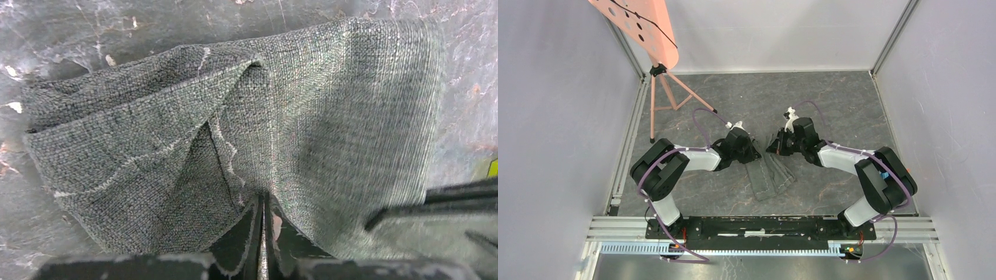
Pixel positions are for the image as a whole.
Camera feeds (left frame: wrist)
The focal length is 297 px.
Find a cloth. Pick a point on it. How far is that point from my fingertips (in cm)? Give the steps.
Where the fingertips would meet: pixel (262, 202), depth ≈ 14.9 cm
Cloth: pixel (280, 131), depth ≈ 14.6 cm
Forward = object depth - fingertip depth = 14.6 - 14.9 = -0.3 cm
Right of the fingertips ≈ 0.9 cm
Down from the fingertips ≈ -3.5 cm
Distance = √(forward² + right² + down²) = √((-0.3)² + 0.9² + (-3.5)²) = 3.6 cm
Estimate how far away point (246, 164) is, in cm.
13.8
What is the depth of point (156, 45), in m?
0.110
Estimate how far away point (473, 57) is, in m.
0.292
